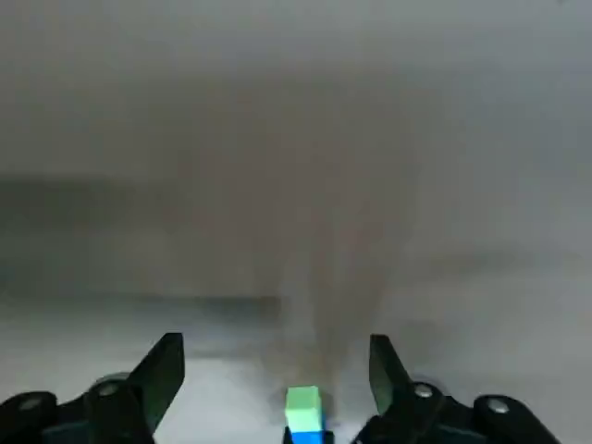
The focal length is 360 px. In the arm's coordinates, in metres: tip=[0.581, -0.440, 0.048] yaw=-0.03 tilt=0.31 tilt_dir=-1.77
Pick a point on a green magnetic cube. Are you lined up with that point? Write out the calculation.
Green magnetic cube: at (302, 400)
Going straight down, the gripper lands at: (283, 314)
Gap right in the picture: about 0.010 m
Gap up in the picture: about -0.055 m
Picture right, in the arm's axes = (cos(yaw), sin(yaw)) = (cos(-0.03), sin(-0.03)) = (1.000, -0.030)
Picture up, in the arm's axes = (-sin(yaw), cos(yaw)) = (0.030, 1.000)
Move = gap right * picture right + gap up * picture up = 0.010 * (1.000, -0.030) + (-0.055) * (0.030, 1.000) = (0.008, -0.055) m
Goal = tip + move = (0.581, -0.440) + (0.008, -0.055) = (0.589, -0.495) m
Length of the move = sqrt(0.008^2 + (-0.055)^2) = 0.056 m
Lined up (within 0.02 m)? 0.056 >= 0.02, so no
